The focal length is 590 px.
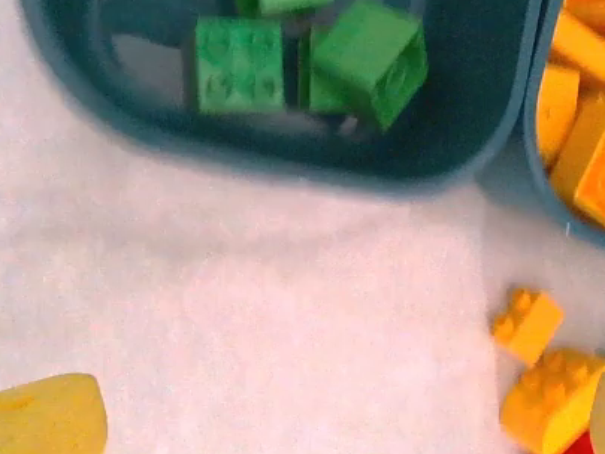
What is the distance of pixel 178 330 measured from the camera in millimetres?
240

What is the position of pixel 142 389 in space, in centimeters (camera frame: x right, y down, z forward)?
(-6.2, 6.3, 23.8)

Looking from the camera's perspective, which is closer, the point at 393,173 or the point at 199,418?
the point at 393,173

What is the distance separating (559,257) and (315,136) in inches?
5.92

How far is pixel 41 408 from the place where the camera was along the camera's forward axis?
0.268 feet

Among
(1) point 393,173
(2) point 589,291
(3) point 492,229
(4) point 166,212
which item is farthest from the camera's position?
(2) point 589,291

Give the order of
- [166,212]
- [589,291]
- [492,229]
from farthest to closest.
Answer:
[589,291] > [492,229] > [166,212]

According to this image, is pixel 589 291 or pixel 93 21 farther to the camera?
pixel 589 291

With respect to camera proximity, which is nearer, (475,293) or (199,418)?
(199,418)

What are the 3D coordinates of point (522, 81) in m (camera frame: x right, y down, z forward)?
(0.079, -0.053, 0.204)

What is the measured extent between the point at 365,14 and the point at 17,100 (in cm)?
12.9

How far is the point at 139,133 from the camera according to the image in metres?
0.163

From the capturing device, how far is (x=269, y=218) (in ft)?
0.808

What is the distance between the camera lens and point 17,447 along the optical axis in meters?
0.075

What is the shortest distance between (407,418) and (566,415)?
0.074 metres

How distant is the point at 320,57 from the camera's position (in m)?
0.213

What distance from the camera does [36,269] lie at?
0.220 m

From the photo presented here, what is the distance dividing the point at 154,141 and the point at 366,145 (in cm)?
10.9

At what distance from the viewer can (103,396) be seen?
0.765 feet

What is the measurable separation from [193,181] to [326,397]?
0.112m

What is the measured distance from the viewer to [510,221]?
28.7 centimetres

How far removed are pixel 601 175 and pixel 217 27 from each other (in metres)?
0.165

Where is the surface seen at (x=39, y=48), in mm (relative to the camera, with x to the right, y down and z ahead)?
(-68, -46, 153)
